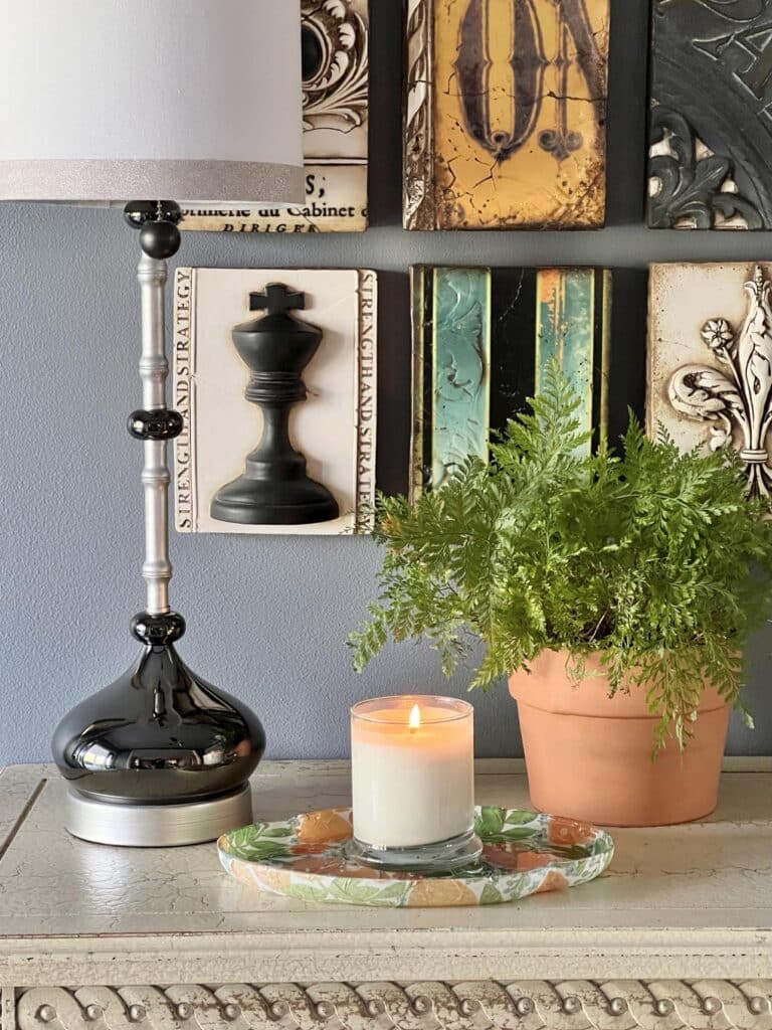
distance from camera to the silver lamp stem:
4.6 feet
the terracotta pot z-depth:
4.6 feet
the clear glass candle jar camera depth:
4.3 feet
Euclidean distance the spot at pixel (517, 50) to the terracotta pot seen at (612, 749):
1.8 feet
